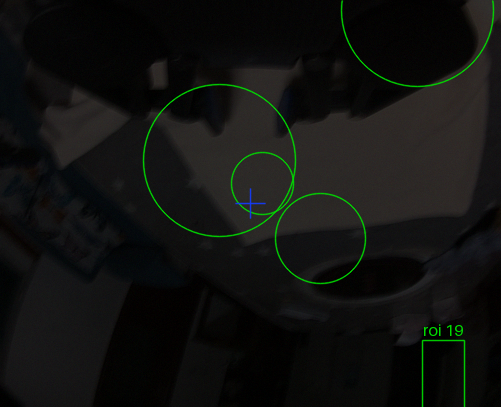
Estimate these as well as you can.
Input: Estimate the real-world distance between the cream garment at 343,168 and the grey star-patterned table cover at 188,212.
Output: about 0.208 m
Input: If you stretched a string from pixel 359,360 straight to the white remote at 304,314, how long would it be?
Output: about 4.333 m
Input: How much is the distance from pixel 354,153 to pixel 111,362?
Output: about 2.333 m
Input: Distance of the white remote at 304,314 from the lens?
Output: about 0.573 m
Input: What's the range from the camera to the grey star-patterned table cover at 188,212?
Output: about 0.308 m
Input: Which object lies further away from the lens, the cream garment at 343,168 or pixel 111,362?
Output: pixel 111,362
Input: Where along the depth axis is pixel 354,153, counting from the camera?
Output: about 0.177 m
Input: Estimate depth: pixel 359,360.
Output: about 3.105 m
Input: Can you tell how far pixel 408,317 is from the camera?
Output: about 0.513 m
